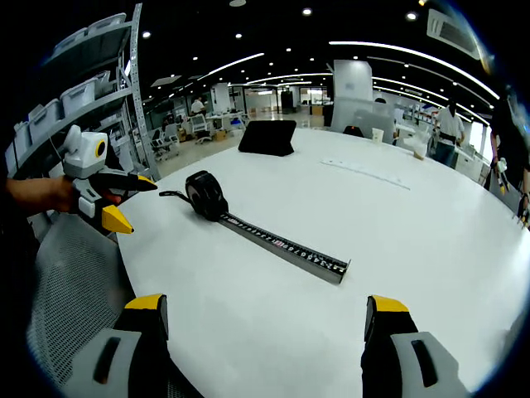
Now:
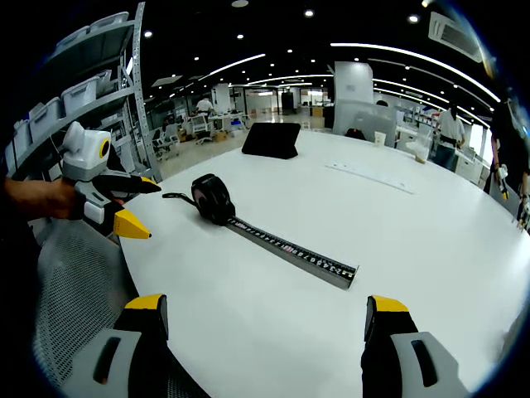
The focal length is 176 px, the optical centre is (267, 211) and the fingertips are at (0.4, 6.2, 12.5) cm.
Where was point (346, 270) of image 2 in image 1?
[338, 264]
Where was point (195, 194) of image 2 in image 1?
[188, 191]
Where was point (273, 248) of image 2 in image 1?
[265, 243]
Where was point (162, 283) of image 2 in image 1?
[158, 280]
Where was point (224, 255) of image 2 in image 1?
[217, 251]
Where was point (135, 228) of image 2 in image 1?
[118, 222]
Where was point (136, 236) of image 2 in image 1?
[121, 231]
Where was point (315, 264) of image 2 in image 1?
[305, 259]
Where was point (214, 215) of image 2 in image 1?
[207, 211]
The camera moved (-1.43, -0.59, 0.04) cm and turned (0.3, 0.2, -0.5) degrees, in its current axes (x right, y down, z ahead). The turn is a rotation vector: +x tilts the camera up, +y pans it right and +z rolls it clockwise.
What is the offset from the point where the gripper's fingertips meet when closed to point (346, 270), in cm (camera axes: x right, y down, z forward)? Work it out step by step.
Same point in image 1: (338, 264)
Lens distortion: too large to triangulate
Depth by eye: about 20.5 cm
Right of the camera: about 10.5 cm
Down from the camera: about 7.8 cm
Offset = (right, down, depth) - fingertips = (10.5, 7.8, 20.5) - (0.4, 6.2, 12.5) = (10.1, 1.6, 8.0) cm
Between the fingers? no
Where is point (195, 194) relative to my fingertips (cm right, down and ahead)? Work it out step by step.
Same point in image 1: (188, 191)
Lens distortion: small
With the camera's turn undone = (188, 191) rotated by (-0.3, -0.2, 0.5) degrees = (187, 191)
Disparity in x = 187 - 195 = -8 px, too small to triangulate
Depth by eye: about 32.0 cm
Right of the camera: about -14.1 cm
Down from the camera: about -3.2 cm
Offset = (right, down, depth) - fingertips = (-14.1, -3.2, 32.0) - (0.4, 6.2, 12.5) = (-14.5, -9.4, 19.5) cm
Between the fingers? no
